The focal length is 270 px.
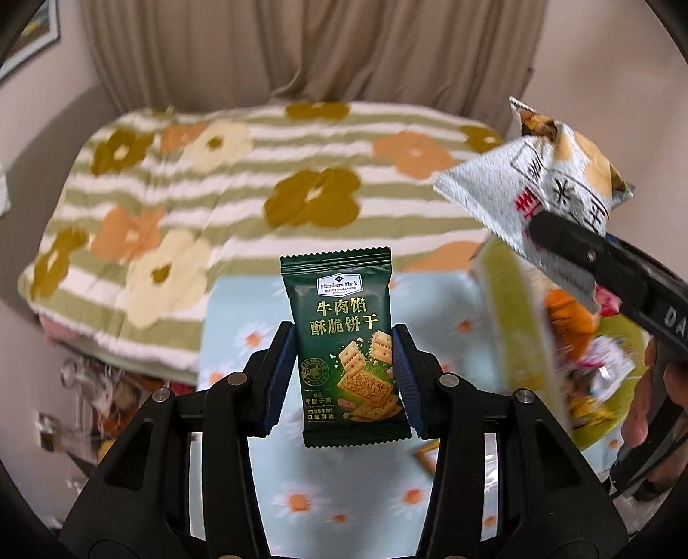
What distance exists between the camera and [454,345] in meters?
0.322

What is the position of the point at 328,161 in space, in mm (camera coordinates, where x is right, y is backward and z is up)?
(-49, -795, 324)

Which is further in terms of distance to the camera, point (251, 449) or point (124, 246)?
point (124, 246)

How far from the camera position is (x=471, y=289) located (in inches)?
14.65

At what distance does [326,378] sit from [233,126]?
1.040 m

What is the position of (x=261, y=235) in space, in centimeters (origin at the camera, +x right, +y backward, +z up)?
(-19.7, -61.0, 6.7)

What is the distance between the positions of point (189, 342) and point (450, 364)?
476 mm

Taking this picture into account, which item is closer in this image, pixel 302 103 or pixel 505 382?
pixel 505 382

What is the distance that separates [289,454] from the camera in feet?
0.786

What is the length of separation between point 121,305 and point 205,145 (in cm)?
63.9

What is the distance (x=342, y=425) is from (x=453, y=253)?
57.8cm

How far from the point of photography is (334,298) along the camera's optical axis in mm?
116

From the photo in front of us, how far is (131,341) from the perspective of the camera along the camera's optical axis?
17.35 inches

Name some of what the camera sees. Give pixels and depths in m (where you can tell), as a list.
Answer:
- daisy-print cloth (345, 508)
- green cracker packet (346, 345): 0.112 m

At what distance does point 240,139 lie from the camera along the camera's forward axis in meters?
0.838

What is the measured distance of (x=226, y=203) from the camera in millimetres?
680

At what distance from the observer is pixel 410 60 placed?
93.7 cm

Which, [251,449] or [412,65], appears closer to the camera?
[251,449]
